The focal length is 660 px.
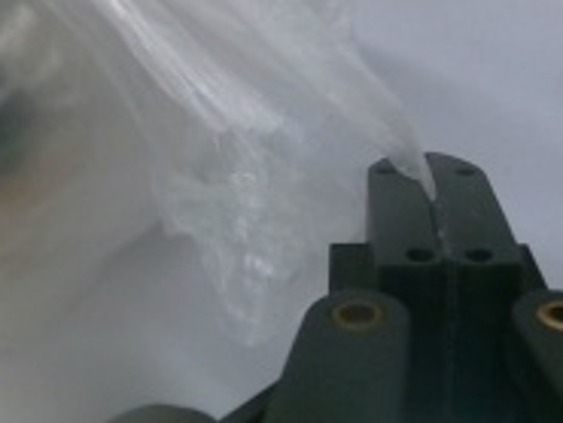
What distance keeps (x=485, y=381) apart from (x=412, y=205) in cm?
2.7

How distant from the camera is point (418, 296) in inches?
3.19

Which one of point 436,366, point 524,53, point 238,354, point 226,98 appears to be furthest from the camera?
point 524,53

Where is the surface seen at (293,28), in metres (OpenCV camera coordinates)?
(0.003, -0.038, 0.138)

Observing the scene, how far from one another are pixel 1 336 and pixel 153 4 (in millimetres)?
108

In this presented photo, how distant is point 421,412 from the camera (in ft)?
0.266

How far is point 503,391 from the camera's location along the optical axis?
0.078 metres

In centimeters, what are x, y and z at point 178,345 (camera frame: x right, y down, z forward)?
(-2.6, 3.5, 18.1)

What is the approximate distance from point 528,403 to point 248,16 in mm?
98

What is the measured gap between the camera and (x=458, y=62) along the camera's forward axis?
0.210 m

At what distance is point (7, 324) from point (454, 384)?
0.484 feet

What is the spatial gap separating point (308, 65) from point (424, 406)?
8.0cm

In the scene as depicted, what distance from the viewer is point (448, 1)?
227 millimetres

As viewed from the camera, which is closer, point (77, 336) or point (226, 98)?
point (226, 98)

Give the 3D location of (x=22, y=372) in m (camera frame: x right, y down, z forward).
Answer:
(-0.069, 0.043, 0.191)

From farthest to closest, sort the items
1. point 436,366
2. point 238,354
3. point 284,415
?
point 238,354, point 436,366, point 284,415

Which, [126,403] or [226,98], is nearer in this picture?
[226,98]

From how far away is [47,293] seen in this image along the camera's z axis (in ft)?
0.631

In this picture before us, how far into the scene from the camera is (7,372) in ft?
0.632

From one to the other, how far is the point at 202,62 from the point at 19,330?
9.8 cm

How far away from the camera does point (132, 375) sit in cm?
18.1

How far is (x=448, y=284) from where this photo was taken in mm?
81

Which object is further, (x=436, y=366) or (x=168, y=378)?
(x=168, y=378)
